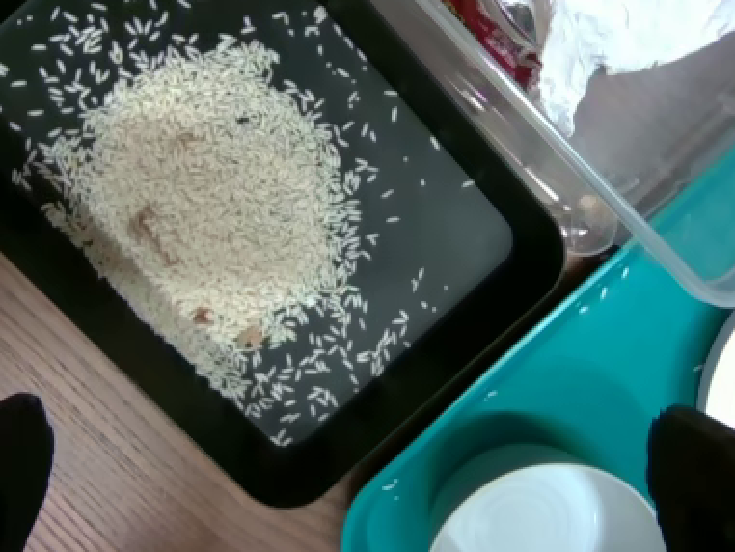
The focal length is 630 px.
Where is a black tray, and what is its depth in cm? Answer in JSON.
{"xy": [284, 475], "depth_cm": 31.7}
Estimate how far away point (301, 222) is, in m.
0.314
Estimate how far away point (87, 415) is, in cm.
31.7
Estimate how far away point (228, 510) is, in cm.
32.9
